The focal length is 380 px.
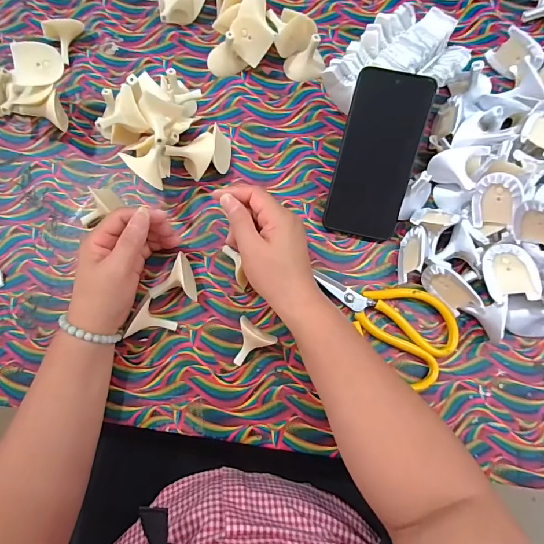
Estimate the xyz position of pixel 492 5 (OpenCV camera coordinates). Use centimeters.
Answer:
(28.3, -34.6, 51.1)

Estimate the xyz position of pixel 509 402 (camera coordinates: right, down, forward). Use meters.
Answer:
(0.237, 0.131, 0.410)

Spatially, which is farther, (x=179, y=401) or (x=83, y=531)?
(x=83, y=531)

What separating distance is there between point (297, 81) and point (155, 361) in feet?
1.23

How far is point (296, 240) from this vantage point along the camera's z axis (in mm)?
358

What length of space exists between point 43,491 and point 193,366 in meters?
0.16

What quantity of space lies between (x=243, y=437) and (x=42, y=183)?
0.36 metres

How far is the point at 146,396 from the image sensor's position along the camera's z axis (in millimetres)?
390

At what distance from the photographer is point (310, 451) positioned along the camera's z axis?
0.39 metres

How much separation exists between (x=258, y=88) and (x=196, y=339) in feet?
1.03

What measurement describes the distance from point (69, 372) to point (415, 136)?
40.7 centimetres

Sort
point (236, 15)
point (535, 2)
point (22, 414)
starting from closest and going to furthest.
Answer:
point (22, 414) < point (236, 15) < point (535, 2)

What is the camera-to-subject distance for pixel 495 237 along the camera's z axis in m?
0.41

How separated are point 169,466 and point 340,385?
285 mm

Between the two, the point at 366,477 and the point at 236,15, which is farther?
the point at 236,15

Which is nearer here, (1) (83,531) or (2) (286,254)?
(2) (286,254)

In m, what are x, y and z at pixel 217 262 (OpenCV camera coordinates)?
(-0.062, -0.011, 0.422)

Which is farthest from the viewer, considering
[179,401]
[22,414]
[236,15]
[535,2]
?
[535,2]

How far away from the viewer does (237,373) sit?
0.40 metres

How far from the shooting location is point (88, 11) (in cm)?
48.3

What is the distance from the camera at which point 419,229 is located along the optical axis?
1.339 ft

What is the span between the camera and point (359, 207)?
42.5 centimetres

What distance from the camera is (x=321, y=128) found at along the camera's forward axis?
0.46 m
